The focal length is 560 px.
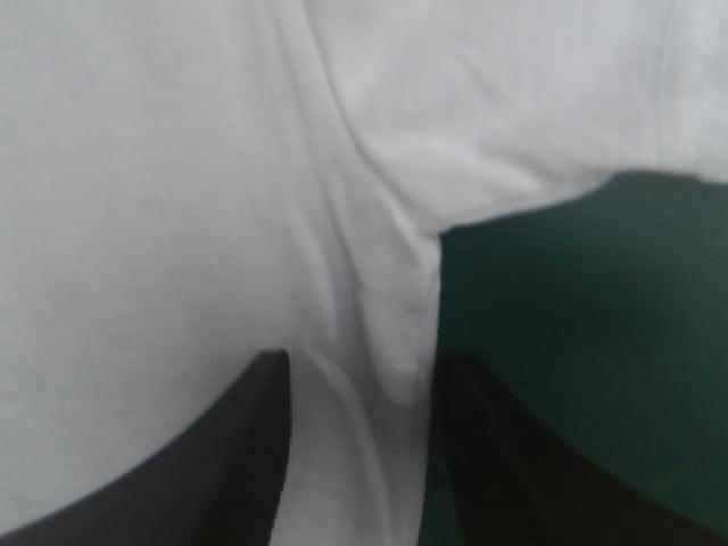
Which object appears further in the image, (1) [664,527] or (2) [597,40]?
(2) [597,40]

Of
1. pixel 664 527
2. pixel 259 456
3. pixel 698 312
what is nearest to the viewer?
pixel 664 527

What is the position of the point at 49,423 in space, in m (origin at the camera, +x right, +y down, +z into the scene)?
(-0.077, 0.044, 0.140)

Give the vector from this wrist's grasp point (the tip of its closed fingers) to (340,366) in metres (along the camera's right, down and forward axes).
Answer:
(-0.006, -0.005, 0.004)

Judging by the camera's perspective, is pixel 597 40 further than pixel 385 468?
No

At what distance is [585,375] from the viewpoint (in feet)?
0.394

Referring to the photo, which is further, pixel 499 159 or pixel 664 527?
pixel 499 159

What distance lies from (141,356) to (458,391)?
74 mm

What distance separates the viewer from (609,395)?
0.396 feet

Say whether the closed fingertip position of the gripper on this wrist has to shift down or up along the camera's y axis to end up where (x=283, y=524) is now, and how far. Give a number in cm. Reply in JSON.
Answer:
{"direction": "down", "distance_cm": 3.8}

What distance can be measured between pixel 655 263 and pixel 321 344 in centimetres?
7.1

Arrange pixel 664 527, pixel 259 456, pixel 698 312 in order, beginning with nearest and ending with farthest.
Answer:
pixel 664 527
pixel 259 456
pixel 698 312

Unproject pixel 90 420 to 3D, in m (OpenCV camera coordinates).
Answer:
(-0.066, 0.042, 0.138)

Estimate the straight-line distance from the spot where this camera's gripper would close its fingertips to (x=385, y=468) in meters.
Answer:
0.023

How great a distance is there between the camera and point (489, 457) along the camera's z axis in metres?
0.089

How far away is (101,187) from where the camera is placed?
0.123 meters

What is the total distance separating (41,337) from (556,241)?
4.67 inches

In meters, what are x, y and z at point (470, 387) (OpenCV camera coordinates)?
(0.020, 0.026, 0.102)

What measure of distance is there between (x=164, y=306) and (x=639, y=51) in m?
0.110

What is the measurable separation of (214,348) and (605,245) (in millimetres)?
87

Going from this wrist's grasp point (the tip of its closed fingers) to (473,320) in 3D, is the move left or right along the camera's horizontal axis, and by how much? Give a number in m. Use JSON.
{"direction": "right", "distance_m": 0.022}

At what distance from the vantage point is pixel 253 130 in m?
0.115

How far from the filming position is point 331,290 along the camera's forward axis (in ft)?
0.402

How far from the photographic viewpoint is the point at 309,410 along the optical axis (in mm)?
131

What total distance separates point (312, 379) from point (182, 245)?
1.65 inches

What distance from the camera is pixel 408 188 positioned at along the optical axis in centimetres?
11.3

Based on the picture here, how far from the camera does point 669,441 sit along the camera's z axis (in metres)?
0.122
